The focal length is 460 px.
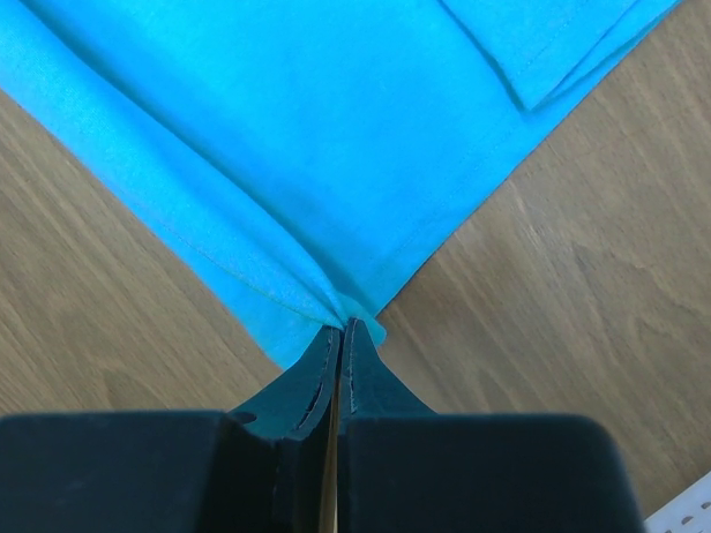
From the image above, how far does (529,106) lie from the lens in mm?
161

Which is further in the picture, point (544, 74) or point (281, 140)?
point (281, 140)

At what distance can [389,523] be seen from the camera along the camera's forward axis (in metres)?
0.029

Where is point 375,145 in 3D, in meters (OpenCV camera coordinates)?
(0.008, -0.047, 0.177)

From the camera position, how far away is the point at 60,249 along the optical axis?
0.200m

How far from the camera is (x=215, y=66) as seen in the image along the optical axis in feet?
0.583

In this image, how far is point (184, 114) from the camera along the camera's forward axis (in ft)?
0.596

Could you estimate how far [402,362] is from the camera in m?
0.193

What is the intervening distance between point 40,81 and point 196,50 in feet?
0.184

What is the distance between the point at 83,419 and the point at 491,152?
166 mm

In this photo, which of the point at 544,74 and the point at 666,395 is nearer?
the point at 544,74

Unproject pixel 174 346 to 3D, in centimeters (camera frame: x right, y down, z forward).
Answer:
(-8.1, 3.6, 20.4)

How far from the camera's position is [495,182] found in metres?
0.175

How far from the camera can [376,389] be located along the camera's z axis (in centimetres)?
8.8

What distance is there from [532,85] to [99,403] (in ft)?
0.755

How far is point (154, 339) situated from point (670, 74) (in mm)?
232

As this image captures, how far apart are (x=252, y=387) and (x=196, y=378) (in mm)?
26

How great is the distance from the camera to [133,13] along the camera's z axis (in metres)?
0.177

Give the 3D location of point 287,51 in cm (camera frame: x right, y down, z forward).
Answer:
(-2.6, -8.2, 17.4)

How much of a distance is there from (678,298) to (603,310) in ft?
0.095
